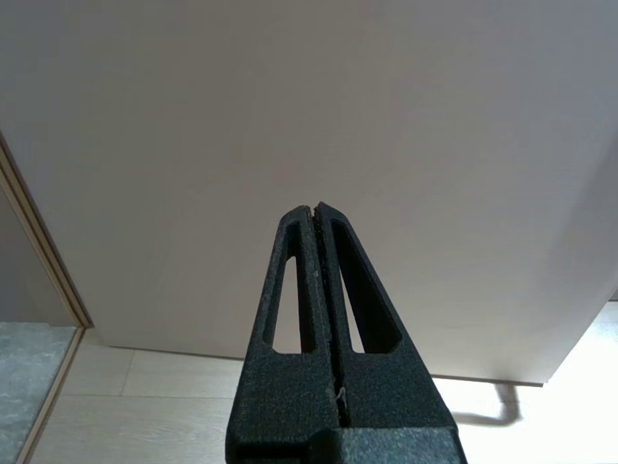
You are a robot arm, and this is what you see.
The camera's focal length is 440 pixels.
Query: If I'm looking through this camera, how far away is the plain door panel near (313, 126), in m?
Result: 0.561
Query: For this image, determine the depth of the surface at (442, 104). Use m.
Result: 0.537
Query: I'm trying to figure out if the surface at (100, 388) or the surface at (393, 144) is closer to the camera. Which?
Result: surface at (393, 144)
Query: Under 0.5 metres from the camera, the surface at (117, 370)? Write 1 for yes and 0 for no.
Result: 0
